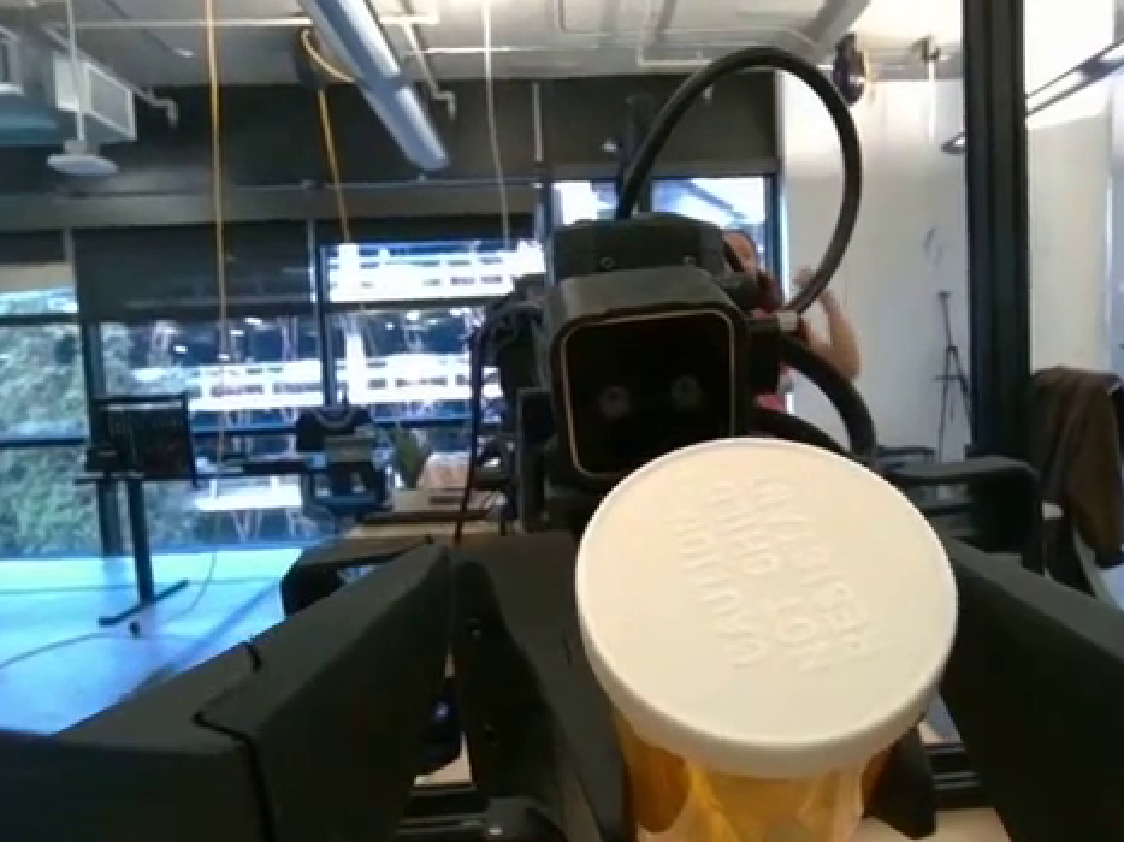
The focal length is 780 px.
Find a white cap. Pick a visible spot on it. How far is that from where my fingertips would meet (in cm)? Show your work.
Where the fingertips would meet: pixel (679, 576), depth ≈ 11.0 cm
White cap: pixel (768, 590), depth ≈ 8.6 cm
Ahead = object depth - fingertip depth = 8.6 - 11.0 = -2.4 cm
Right of the fingertips ≈ 0.8 cm
Down from the fingertips ≈ -0.2 cm
Straight-line distance = √(ahead² + right² + down²) = √((-2.4)² + 0.8² + (-0.2)²) = 2.5 cm
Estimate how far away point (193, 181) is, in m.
3.932
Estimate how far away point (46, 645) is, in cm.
320.4
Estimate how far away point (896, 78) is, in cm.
414.8
